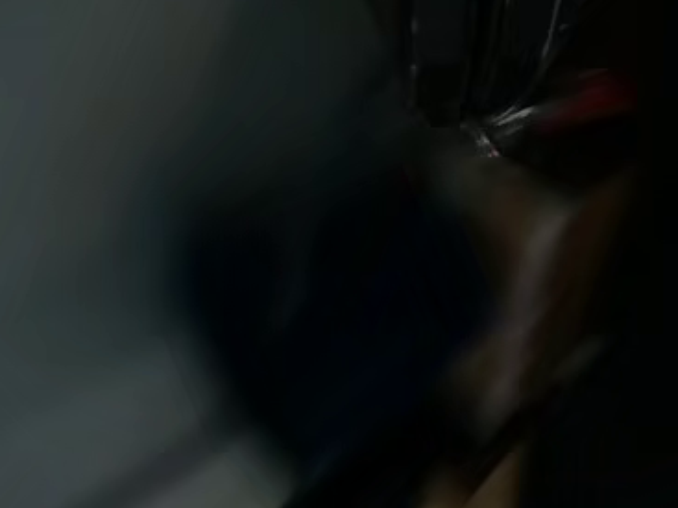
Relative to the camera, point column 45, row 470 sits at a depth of 92.3cm.
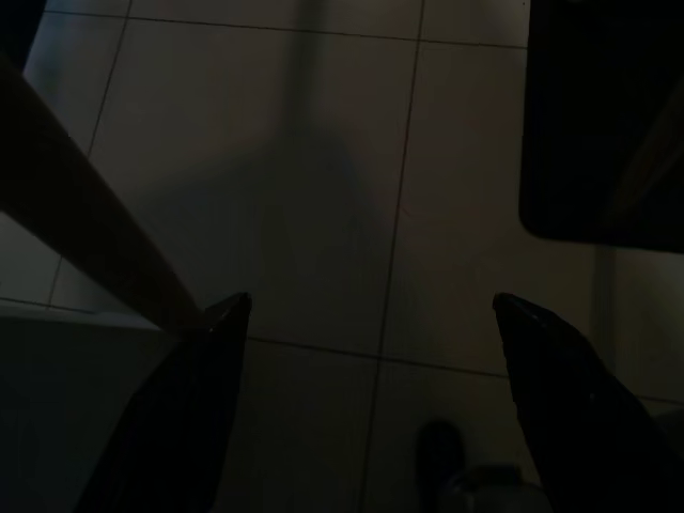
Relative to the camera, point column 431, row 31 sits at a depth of 78.5cm.
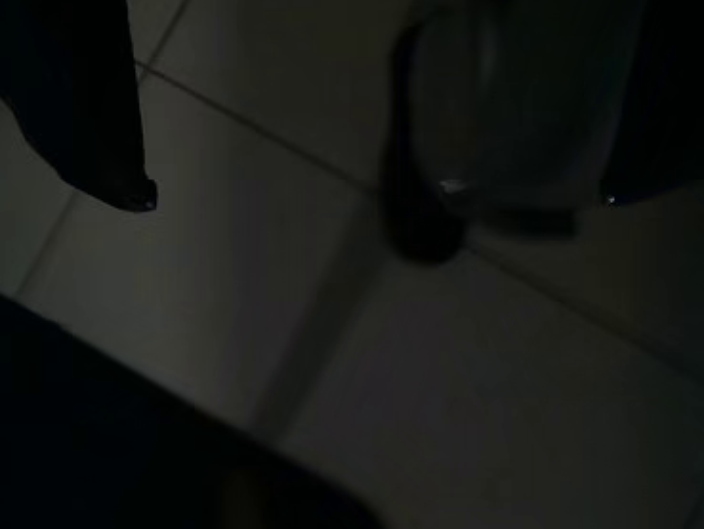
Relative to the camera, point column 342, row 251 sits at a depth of 63.1cm.
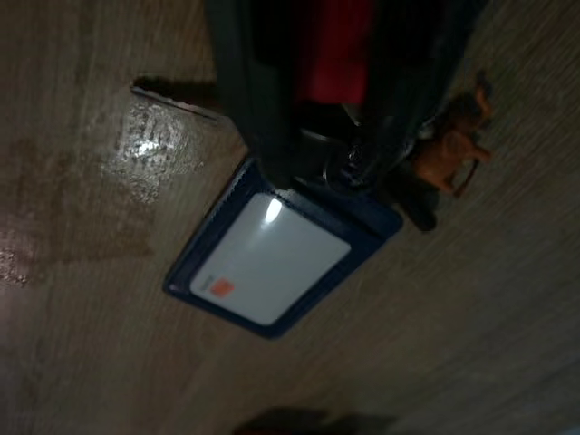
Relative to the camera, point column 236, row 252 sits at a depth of 15.9cm.
